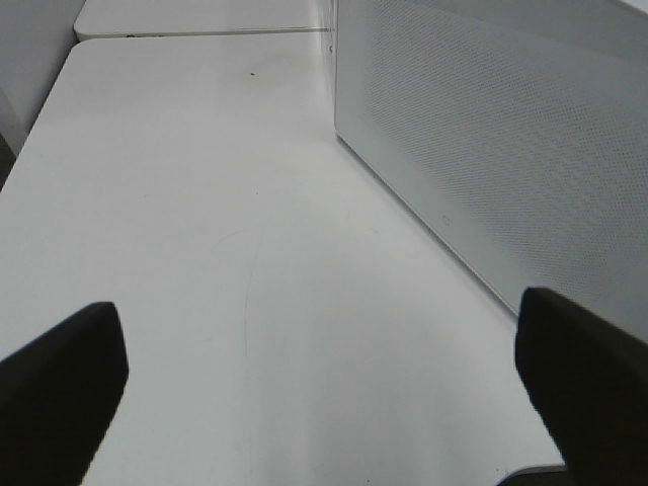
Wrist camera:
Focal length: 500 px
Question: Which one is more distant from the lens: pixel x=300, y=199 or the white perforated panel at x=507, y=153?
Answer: Pixel x=300, y=199 is farther.

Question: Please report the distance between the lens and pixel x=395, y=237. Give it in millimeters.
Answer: 456 mm, roughly.

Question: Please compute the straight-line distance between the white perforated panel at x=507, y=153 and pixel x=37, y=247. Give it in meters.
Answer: approx 0.407 m

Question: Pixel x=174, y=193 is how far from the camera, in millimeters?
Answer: 501 mm or so.

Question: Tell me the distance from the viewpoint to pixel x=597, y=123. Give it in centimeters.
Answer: Close to 26.9 cm.

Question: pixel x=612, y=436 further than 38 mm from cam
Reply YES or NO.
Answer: YES

